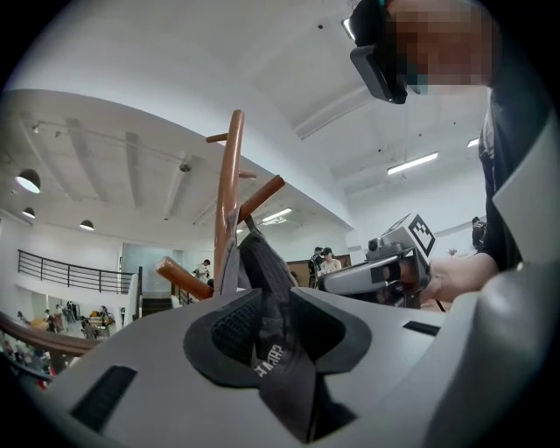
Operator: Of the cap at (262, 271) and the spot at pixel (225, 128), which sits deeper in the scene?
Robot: the spot at pixel (225, 128)
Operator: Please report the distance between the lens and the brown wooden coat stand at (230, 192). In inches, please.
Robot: 7.5 in
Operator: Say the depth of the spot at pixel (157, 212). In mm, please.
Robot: 4162 mm
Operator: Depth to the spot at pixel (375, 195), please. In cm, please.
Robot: 337.1 cm
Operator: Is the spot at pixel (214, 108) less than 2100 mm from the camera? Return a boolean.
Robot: true
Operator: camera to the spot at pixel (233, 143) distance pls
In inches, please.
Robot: 8.9 in
